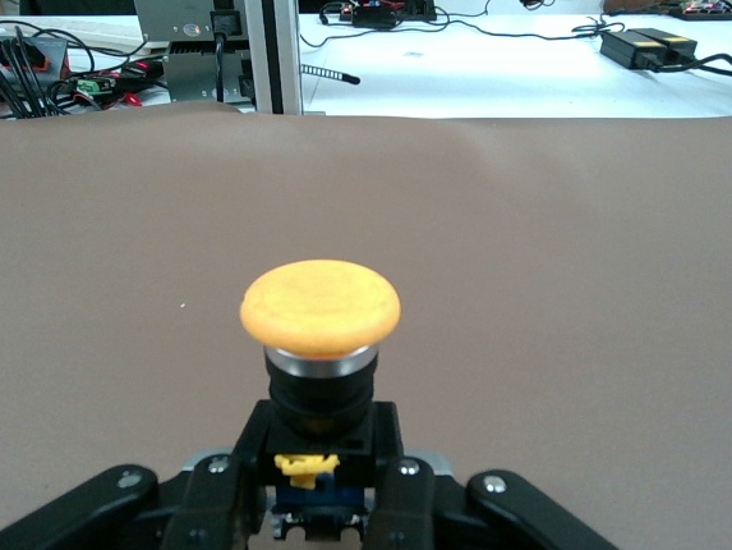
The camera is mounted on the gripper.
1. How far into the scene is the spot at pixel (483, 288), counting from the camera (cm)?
It's roughly 28 cm from the lens.
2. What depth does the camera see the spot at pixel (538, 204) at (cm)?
The spot at pixel (538, 204) sits about 36 cm away.
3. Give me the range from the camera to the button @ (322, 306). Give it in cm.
Maybe 11 cm.
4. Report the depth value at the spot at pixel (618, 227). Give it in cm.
I'd say 33 cm.
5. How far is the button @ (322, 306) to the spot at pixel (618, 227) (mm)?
My estimate is 286 mm.
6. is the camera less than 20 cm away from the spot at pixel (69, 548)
yes
